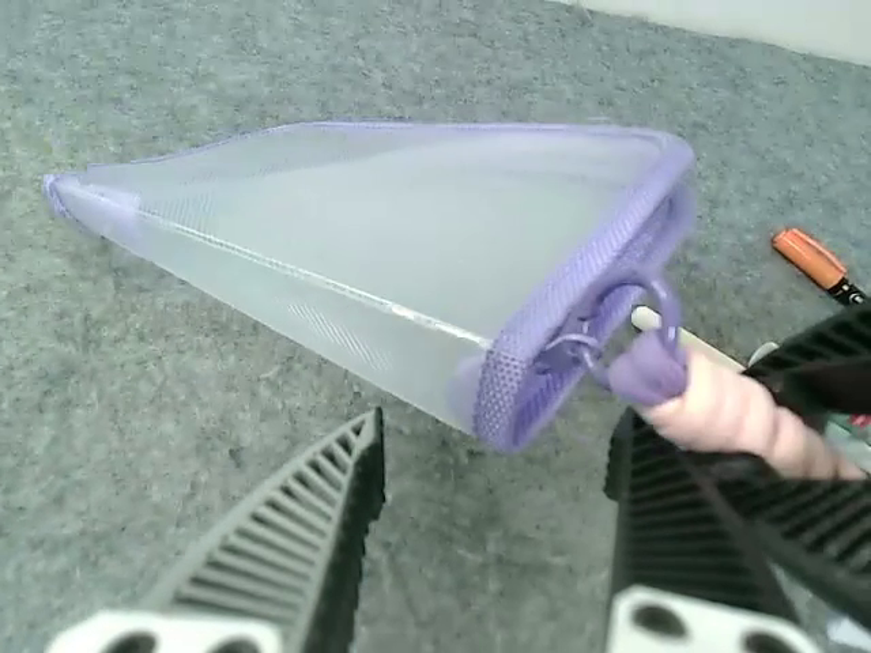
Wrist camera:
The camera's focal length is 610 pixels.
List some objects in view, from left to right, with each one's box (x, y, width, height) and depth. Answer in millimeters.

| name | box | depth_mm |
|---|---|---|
| white pen | [631, 306, 113, 65] | 315 |
| orange marker | [772, 227, 95, 79] | 355 |

